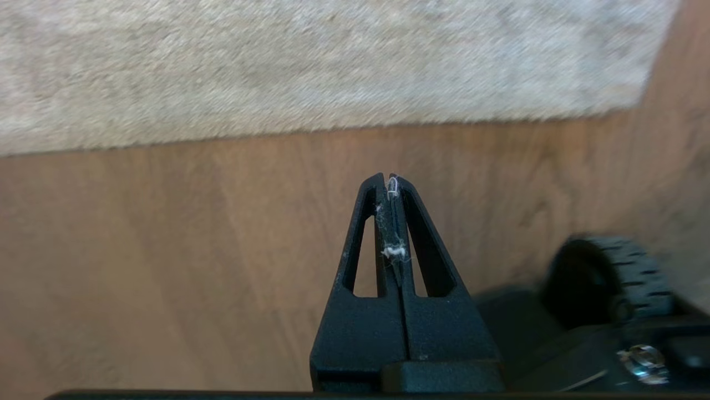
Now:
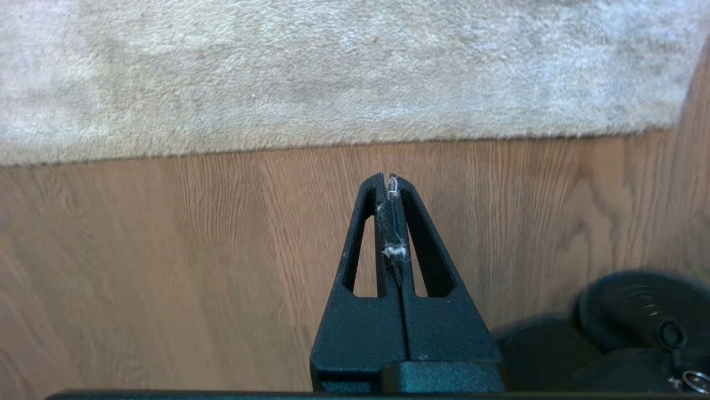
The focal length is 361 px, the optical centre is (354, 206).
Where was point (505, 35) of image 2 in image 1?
[470, 14]
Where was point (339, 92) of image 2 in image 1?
[295, 76]
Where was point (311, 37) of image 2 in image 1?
[259, 15]
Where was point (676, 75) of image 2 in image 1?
[639, 57]
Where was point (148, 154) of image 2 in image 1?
[85, 147]
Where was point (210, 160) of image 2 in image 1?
[157, 151]
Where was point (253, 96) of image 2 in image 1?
[199, 82]
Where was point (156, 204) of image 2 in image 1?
[102, 199]
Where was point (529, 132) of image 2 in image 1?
[495, 116]
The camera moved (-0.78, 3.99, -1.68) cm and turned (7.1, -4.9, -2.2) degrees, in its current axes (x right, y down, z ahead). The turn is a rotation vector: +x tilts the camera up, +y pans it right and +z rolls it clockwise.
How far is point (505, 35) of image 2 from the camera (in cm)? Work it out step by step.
Same point in image 1: (470, 14)
Lens distortion: small
With the camera's turn undone = (470, 14) rotated by (-7.1, 4.9, 2.2) degrees = (504, 68)
Parallax in y = 68 - 35 = 33 px
Pixels from centre = 68 - 206 = -138 px
Depth = (focal length × move down - pixels from centre × move ahead) / parallax = (361 × 3.99 - (-138) × (-1.68)) / 33 = (1440.39 - 231.84) / 33 = 1208.55 / 33 = 36.6 cm
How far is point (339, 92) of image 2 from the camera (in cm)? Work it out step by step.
Same point in image 1: (295, 76)
Lens distortion: small
With the camera's turn undone = (295, 76) rotated by (-7.1, 4.9, 2.2) degrees = (332, 124)
Parallax in y = 124 - 92 = 32 px
Pixels from centre = 124 - 206 = -82 px
Depth = (focal length × move down - pixels from centre × move ahead) / parallax = (361 × 3.99 - (-82) × (-1.68)) / 32 = (1440.39 - 137.76) / 32 = 1302.63 / 32 = 40.7 cm
